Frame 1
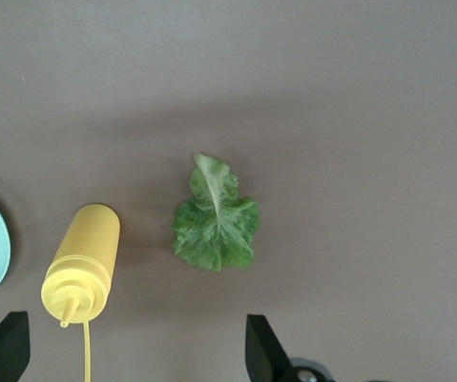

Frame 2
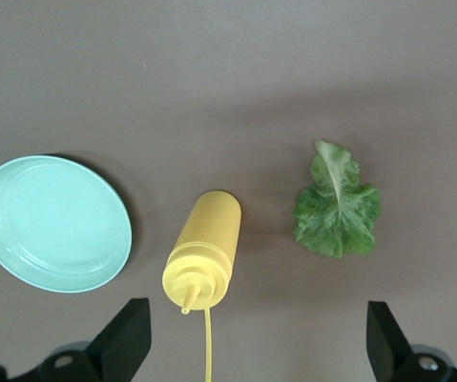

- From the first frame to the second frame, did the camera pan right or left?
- Left
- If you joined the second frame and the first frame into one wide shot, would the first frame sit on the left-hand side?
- No
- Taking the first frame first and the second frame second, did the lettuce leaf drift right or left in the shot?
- Right
